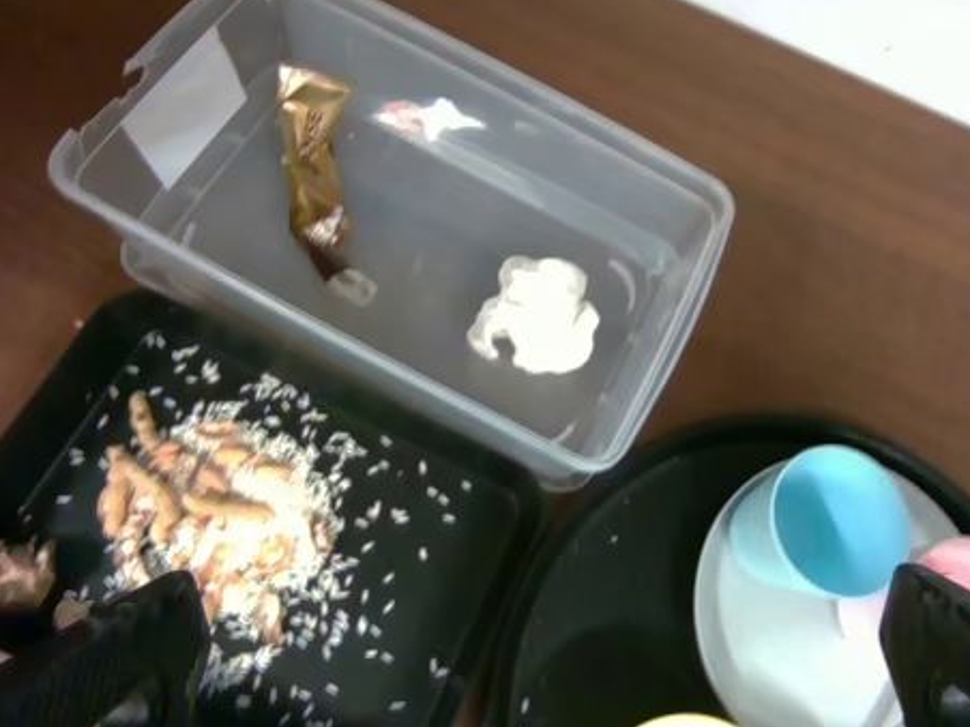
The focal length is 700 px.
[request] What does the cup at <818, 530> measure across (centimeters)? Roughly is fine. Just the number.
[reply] 9
